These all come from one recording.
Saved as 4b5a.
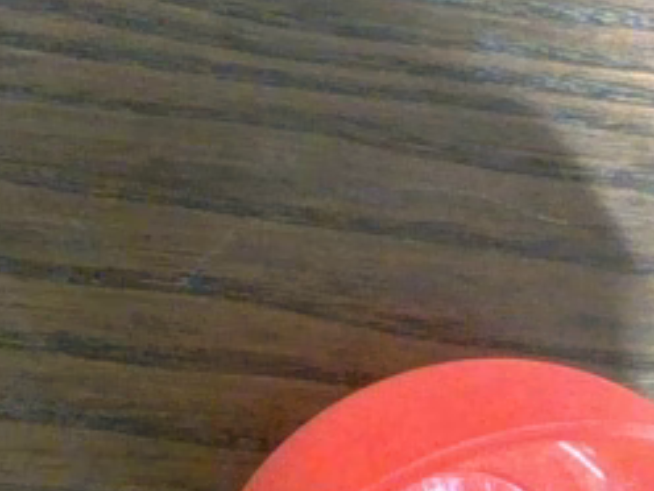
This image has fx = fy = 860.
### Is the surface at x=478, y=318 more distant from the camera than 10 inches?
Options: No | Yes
No

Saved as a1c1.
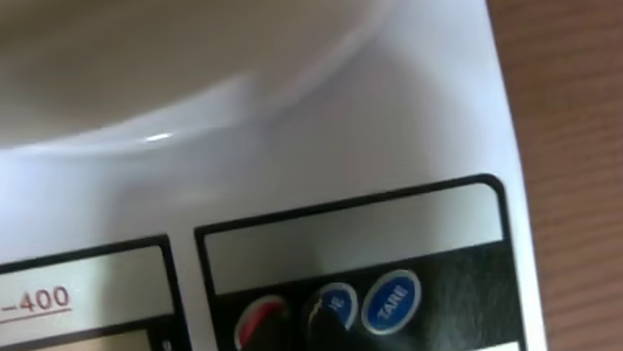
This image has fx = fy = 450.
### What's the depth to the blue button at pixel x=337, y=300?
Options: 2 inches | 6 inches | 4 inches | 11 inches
4 inches

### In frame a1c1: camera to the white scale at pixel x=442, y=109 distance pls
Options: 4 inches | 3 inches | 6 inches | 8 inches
4 inches

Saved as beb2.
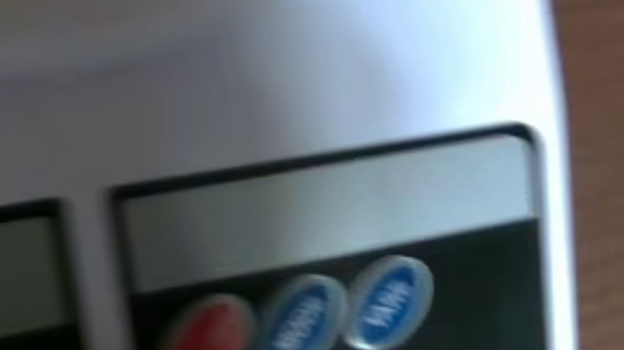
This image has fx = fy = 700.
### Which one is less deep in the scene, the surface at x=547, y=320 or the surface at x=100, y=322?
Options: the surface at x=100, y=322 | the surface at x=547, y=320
the surface at x=100, y=322

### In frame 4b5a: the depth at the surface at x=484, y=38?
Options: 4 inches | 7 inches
4 inches

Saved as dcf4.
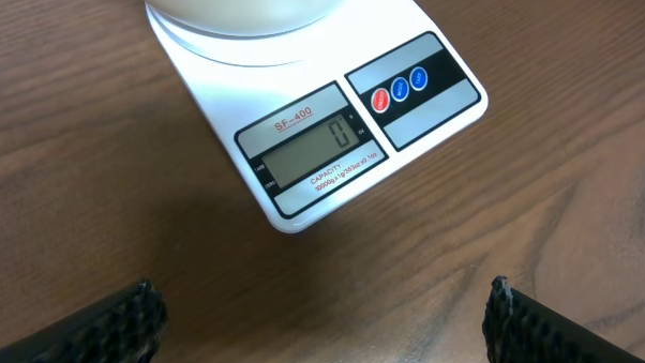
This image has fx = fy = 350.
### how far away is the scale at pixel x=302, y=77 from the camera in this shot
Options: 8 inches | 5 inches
8 inches

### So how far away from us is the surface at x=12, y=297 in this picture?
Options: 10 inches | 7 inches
7 inches

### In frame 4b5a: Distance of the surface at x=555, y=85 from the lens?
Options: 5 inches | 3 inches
5 inches

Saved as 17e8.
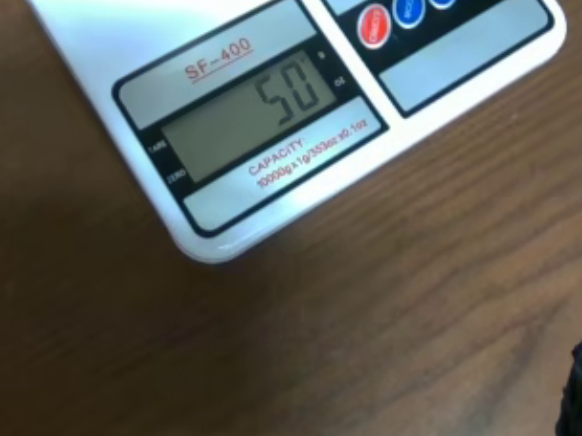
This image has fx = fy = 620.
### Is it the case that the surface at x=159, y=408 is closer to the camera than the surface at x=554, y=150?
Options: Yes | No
Yes

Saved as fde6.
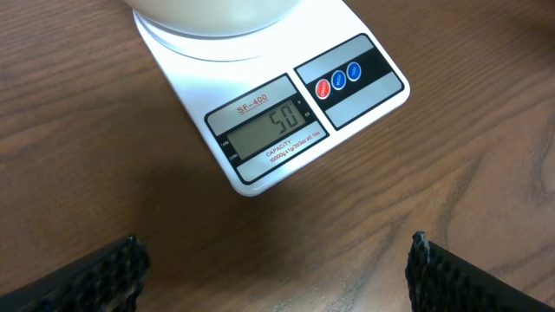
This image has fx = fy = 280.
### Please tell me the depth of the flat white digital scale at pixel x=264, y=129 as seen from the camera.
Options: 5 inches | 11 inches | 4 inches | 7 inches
7 inches

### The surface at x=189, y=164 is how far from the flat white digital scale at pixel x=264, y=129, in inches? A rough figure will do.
2 inches

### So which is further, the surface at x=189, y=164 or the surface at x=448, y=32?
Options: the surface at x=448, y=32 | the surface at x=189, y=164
the surface at x=448, y=32

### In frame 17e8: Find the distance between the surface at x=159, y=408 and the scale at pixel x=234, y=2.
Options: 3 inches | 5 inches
5 inches

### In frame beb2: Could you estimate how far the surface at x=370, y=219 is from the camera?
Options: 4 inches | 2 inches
4 inches

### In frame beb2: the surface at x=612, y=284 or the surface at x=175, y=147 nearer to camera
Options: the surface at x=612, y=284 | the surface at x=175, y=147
the surface at x=175, y=147

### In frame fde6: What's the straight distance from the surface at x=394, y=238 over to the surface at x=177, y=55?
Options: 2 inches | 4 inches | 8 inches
8 inches

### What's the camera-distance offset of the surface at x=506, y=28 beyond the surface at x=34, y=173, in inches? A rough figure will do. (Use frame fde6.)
3 inches

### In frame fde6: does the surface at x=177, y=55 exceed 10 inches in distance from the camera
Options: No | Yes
No

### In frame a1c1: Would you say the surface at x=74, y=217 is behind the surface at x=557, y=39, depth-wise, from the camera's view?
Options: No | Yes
No

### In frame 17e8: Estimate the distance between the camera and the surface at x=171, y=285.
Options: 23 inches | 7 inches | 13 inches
7 inches

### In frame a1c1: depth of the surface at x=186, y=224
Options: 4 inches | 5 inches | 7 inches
4 inches

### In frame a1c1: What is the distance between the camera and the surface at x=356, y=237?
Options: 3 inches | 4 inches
4 inches

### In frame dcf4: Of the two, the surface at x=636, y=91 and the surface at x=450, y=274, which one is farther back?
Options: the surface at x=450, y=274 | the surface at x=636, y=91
the surface at x=636, y=91

